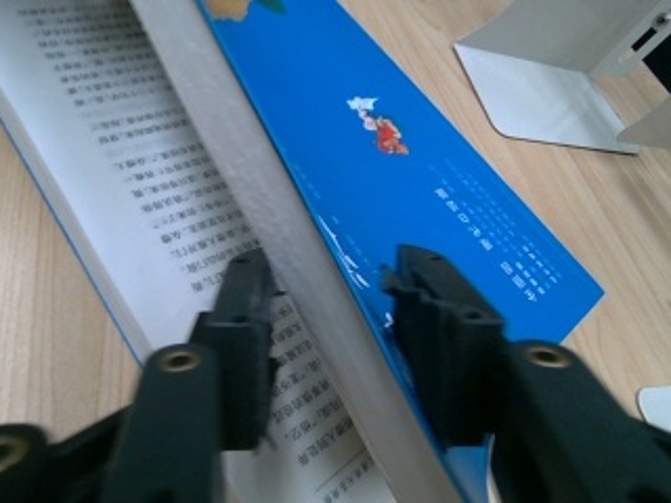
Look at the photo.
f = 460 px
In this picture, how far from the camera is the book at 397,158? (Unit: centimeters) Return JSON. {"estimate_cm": 18.5}
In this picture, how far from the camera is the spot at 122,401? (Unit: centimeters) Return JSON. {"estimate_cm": 13.1}
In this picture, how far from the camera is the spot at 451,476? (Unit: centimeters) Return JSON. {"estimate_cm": 7.9}
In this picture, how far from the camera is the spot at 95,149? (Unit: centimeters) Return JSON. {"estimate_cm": 15.7}
